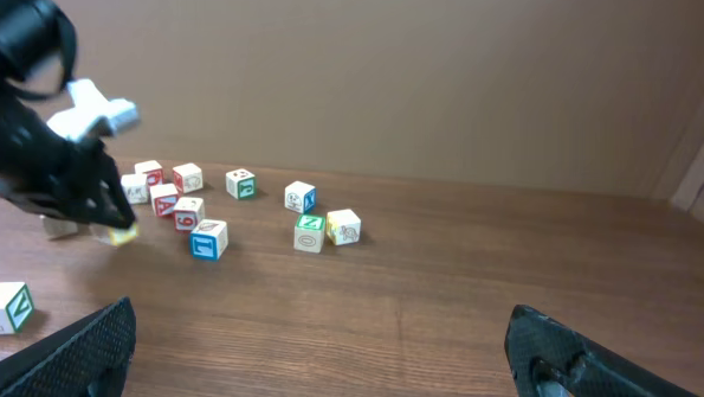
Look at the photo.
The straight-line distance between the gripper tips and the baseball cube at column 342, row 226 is 34.9 cm.
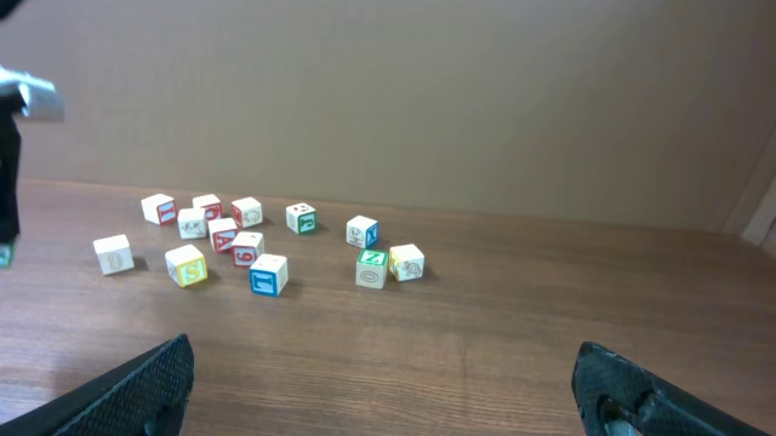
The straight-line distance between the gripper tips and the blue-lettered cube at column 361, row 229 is 41.3 cm.
